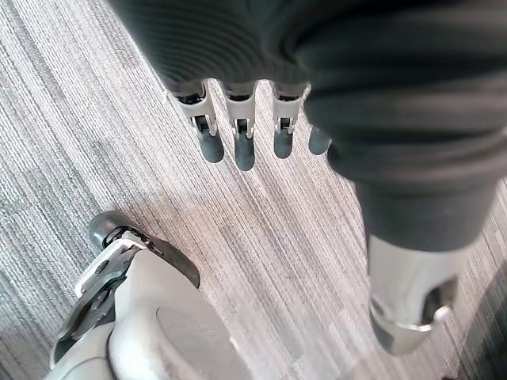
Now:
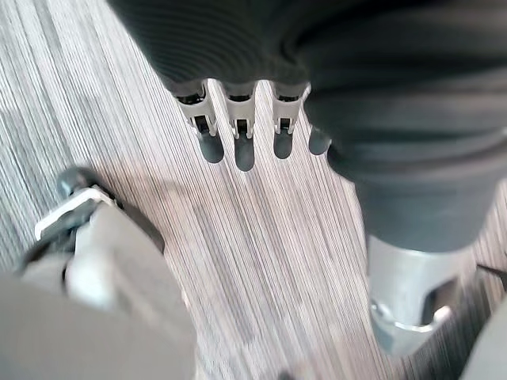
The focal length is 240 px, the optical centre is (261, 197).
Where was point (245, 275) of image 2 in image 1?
[282, 289]
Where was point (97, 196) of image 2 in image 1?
[129, 241]
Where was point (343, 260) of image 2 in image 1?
hidden
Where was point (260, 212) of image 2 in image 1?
[285, 221]
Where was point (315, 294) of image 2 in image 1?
[356, 296]
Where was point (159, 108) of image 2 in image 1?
[169, 137]
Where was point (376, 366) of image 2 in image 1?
[431, 359]
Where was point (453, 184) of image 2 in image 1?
on the gripper
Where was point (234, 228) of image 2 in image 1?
[263, 242]
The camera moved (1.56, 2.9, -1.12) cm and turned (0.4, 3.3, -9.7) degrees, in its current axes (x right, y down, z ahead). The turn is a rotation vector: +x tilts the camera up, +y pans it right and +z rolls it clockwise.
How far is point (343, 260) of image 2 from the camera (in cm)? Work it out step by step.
Same point in image 1: hidden, so can't triangulate
Estimated depth ≈ 60.5 cm
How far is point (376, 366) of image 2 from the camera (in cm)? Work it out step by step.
Same point in image 1: (431, 359)
Lens distortion: small
Without the rotation = (431, 359) rotated by (-0.4, -3.3, 9.7) degrees = (383, 380)
Shift in y = 380 - 366 = 14 px
Pixels from centre = 380 - 197 = 183 px
Depth = (focal length × move down - pixels from centre × move ahead) / shift = (240 × 2.9 - 183 × (-1.12)) / 14 = (696 - (-204.96)) / 14 = 900.96 / 14 = 64.4 cm
